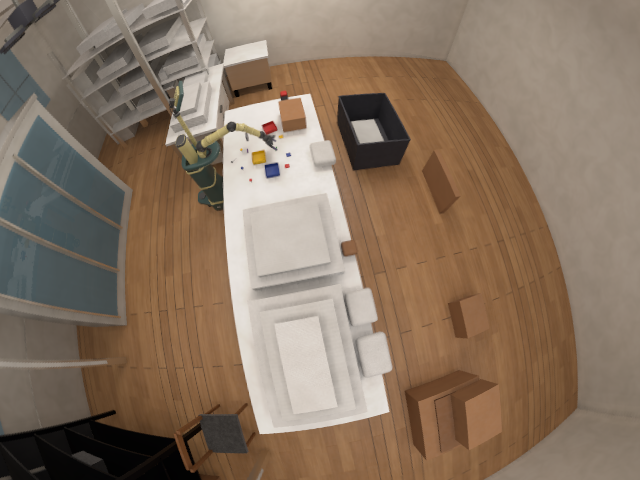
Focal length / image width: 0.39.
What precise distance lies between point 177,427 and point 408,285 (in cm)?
351.3

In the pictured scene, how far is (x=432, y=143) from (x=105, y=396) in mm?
6534

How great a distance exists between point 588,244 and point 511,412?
8.980ft

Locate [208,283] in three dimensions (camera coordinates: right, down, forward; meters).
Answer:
(-1.371, 0.535, 2.800)

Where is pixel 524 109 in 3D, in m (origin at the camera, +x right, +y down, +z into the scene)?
(3.580, -2.284, 2.844)

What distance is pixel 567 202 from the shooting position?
2485 millimetres

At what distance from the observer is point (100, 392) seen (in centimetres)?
221.3

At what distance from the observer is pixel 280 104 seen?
243.4 cm

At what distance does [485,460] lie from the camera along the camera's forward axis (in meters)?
1.91

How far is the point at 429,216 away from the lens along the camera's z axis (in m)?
3.05

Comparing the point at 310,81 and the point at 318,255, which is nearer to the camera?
the point at 318,255

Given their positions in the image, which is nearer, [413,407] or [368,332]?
[368,332]

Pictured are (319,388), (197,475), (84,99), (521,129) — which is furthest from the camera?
(521,129)

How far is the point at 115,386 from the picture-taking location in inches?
89.82

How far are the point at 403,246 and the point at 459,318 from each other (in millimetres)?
1118

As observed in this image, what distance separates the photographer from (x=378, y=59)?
4.24 meters

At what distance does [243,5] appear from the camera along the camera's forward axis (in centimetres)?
272.2

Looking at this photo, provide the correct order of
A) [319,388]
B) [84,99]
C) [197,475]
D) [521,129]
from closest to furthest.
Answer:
[319,388], [197,475], [84,99], [521,129]

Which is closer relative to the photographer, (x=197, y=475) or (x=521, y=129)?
(x=197, y=475)

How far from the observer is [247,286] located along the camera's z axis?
6.553 ft

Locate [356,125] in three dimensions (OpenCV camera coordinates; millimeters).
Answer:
(533, -1672, 3324)

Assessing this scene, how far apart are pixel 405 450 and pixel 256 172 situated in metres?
3.64

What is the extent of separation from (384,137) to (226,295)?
310.5cm
